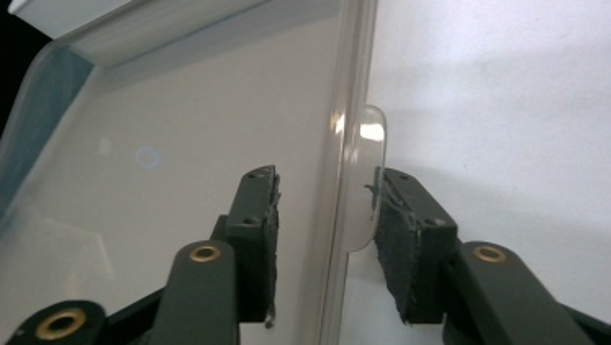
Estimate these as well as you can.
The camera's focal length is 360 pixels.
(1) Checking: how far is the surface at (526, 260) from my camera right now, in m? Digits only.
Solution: 0.09
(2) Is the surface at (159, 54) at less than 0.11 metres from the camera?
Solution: no
